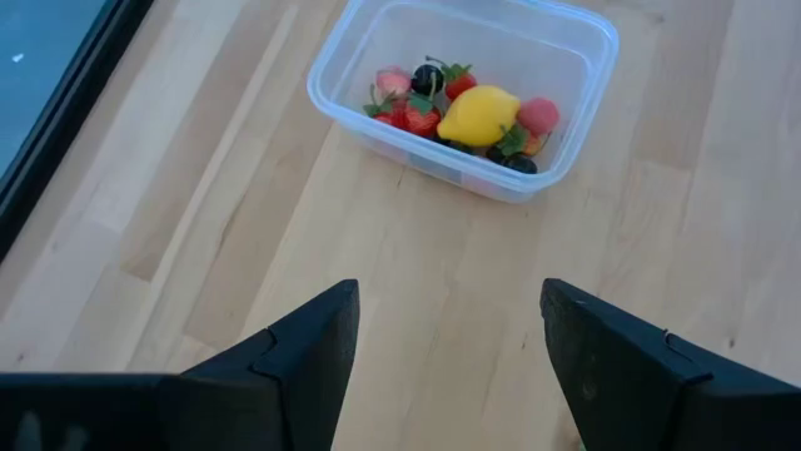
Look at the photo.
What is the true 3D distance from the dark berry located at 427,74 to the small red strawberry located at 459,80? 2.7 centimeters
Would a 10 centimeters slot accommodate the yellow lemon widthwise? Yes
